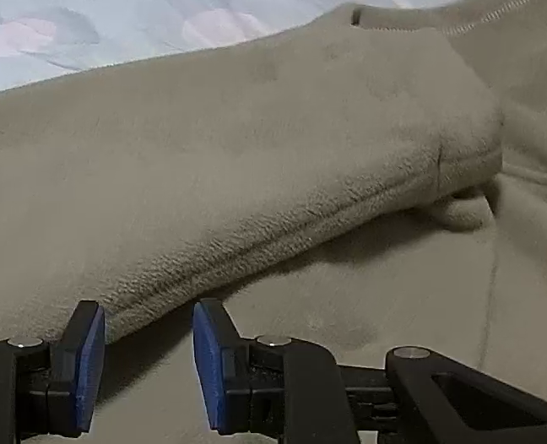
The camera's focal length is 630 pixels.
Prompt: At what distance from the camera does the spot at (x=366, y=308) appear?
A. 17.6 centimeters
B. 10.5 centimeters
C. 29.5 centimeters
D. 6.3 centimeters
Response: C. 29.5 centimeters

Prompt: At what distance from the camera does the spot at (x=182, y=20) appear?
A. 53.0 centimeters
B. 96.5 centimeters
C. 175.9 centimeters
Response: A. 53.0 centimeters

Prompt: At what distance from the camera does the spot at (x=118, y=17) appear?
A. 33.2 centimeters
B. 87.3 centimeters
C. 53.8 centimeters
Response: C. 53.8 centimeters

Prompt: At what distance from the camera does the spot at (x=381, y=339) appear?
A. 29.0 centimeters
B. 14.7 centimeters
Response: A. 29.0 centimeters

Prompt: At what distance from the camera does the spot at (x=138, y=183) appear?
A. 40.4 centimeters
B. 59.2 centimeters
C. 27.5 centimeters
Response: C. 27.5 centimeters

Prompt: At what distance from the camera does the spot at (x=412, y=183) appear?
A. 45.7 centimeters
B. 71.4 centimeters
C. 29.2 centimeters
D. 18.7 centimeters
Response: C. 29.2 centimeters

